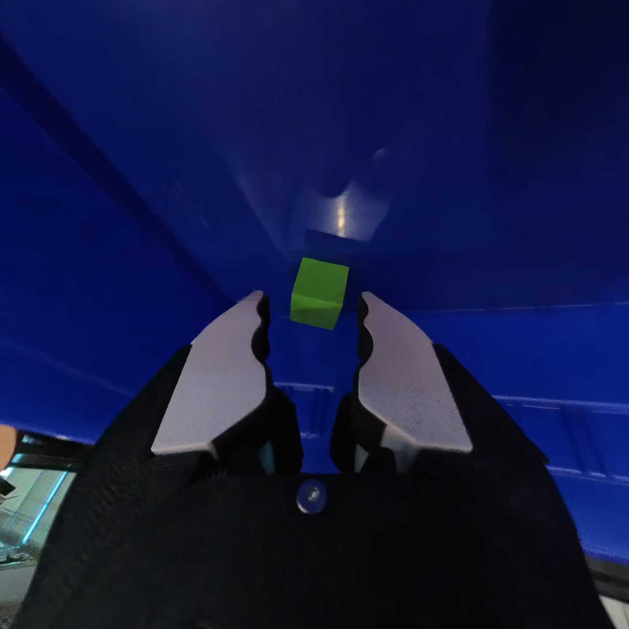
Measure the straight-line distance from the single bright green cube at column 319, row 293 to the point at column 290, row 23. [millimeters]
about 89 mm
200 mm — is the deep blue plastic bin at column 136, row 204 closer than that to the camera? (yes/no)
yes
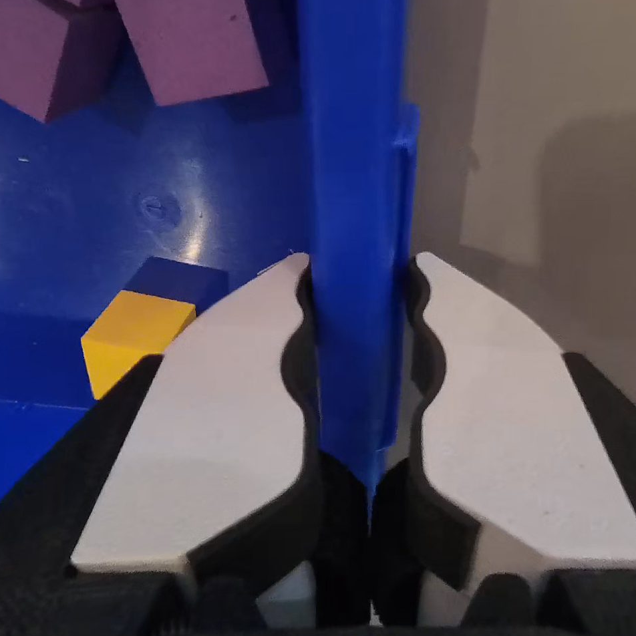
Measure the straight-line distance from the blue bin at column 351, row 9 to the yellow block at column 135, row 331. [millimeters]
about 112 mm
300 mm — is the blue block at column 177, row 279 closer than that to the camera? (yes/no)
yes
